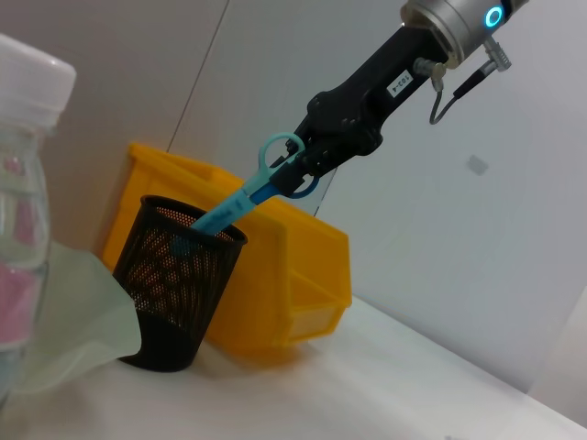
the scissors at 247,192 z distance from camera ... 40 cm
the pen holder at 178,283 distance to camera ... 39 cm
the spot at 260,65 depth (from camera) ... 63 cm
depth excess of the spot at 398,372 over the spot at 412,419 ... 11 cm
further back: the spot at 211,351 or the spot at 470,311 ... the spot at 470,311
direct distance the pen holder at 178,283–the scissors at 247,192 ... 8 cm
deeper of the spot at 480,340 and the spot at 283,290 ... the spot at 480,340
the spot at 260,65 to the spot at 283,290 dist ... 30 cm
